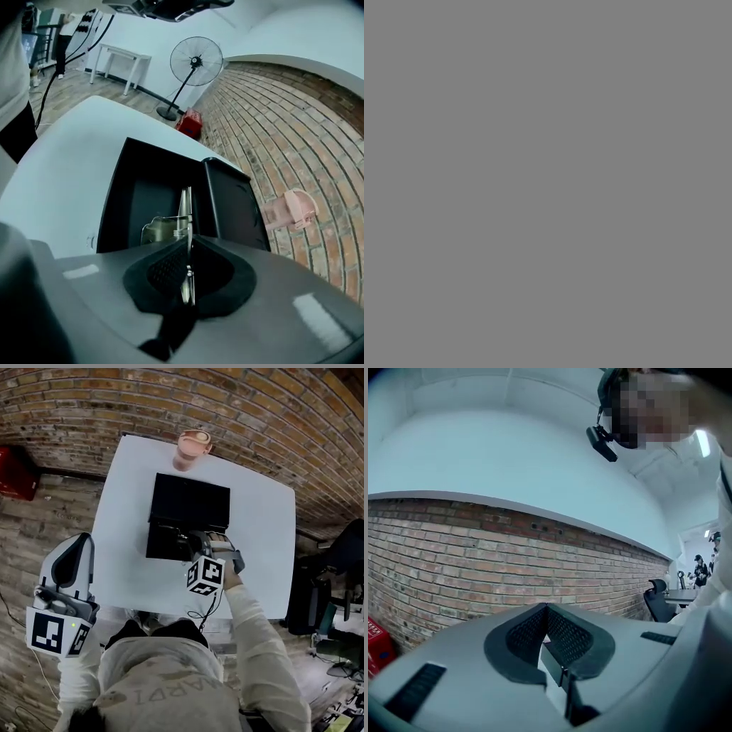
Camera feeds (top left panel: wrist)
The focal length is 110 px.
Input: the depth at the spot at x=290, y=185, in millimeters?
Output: It's roughly 325 millimeters from the lens.
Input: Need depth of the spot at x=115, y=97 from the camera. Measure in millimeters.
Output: 1416 millimeters from the camera.
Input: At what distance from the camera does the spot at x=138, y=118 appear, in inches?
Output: I'd say 9.8 inches.
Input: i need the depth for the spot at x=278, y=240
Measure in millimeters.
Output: Around 301 millimeters.
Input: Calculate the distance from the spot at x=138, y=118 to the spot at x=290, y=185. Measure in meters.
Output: It comes to 0.599 meters.
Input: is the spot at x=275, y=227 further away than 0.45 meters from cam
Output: no
